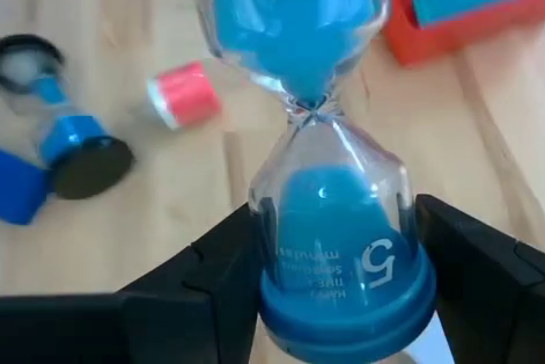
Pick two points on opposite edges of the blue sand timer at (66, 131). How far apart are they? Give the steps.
True size ≈ 10.9 cm
Edge pixels: (3, 37), (105, 189)
Apparent size = √((105 − 3)² + (189 − 37)²) = 183 px
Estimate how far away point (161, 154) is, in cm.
24.3
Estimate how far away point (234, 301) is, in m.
0.070
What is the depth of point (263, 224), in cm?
8.6
